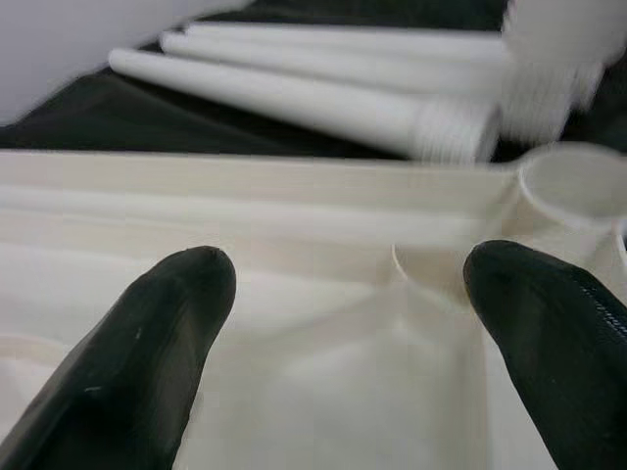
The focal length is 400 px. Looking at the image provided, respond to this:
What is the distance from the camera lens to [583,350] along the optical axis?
6.2cm

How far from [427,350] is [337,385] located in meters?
0.037

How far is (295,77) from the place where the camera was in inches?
10.94

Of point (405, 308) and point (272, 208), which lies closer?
point (405, 308)

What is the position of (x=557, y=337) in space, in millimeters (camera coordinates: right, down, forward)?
(41, 17, 68)

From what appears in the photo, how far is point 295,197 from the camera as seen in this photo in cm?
20.7

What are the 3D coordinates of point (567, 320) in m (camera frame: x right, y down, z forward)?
(0.041, 0.014, 0.066)

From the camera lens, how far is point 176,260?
8.4cm

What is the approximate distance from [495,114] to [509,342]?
0.157m

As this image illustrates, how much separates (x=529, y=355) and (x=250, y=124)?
24.8cm

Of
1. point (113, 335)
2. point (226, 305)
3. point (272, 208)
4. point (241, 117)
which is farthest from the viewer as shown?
point (241, 117)

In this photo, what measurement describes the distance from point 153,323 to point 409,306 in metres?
0.121

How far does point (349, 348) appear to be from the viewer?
0.162 meters

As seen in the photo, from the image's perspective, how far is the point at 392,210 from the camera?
19.5 centimetres

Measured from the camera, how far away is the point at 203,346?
0.268 ft

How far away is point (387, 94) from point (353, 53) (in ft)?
0.237

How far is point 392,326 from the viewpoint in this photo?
16.3 cm

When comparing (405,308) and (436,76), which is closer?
(405,308)

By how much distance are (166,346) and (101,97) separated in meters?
0.360

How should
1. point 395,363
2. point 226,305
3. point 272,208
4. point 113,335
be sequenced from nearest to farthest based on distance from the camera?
point 113,335
point 226,305
point 395,363
point 272,208

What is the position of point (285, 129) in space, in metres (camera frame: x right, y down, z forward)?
(-0.022, -0.071, 0.272)

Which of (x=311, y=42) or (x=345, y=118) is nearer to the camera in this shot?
(x=345, y=118)

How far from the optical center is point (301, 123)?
256 mm
